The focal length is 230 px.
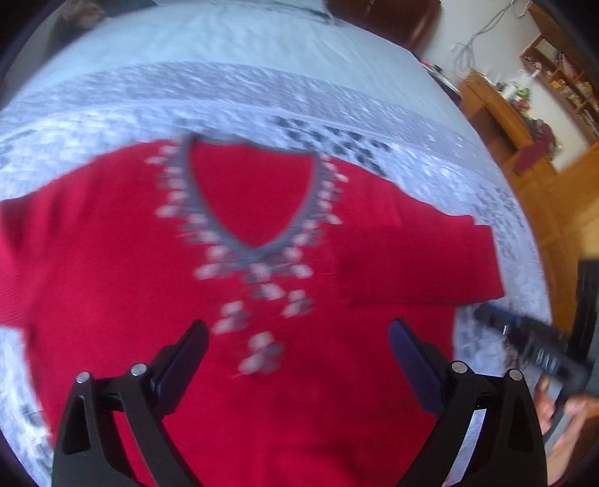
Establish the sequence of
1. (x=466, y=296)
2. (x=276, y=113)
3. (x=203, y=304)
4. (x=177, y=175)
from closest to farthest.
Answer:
(x=203, y=304) → (x=177, y=175) → (x=466, y=296) → (x=276, y=113)

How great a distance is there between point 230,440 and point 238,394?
3.9 cm

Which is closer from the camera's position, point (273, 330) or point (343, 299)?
point (273, 330)

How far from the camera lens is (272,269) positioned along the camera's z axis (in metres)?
0.184

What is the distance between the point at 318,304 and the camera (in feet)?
0.606

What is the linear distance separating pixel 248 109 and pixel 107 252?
24.4cm

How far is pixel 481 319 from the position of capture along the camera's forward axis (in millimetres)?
237

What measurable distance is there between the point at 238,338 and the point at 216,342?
0.017 metres

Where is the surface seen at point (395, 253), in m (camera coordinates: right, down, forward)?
(0.102, -0.001, 0.229)

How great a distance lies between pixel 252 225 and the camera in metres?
0.194

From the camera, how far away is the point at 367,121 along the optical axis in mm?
337

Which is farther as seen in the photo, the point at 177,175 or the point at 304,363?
the point at 177,175

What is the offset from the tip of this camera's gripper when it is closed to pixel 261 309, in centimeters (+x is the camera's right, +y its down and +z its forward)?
(-2.8, 0.6, 3.7)

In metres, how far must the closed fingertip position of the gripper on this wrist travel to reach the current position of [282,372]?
0.057

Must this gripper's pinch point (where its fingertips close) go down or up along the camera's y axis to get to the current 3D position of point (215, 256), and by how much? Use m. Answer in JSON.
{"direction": "up", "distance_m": 0.033}

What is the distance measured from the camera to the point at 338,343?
0.175 metres

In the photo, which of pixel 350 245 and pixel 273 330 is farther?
pixel 350 245

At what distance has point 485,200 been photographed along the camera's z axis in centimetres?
37.2

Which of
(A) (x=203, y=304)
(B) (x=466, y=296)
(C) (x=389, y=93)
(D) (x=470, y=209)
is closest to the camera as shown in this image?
(A) (x=203, y=304)

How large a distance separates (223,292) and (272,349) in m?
0.056

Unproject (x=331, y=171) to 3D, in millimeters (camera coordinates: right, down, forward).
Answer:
(38, -99, 256)

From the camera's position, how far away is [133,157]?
0.172 m

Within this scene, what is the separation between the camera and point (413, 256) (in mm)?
235

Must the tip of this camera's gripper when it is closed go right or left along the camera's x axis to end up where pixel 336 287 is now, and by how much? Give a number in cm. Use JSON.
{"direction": "right", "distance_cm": 3.3}

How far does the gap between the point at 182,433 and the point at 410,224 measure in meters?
0.312

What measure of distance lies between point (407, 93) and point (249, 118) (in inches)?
21.00

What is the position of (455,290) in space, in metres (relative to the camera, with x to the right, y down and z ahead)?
(0.198, 0.045, 0.238)
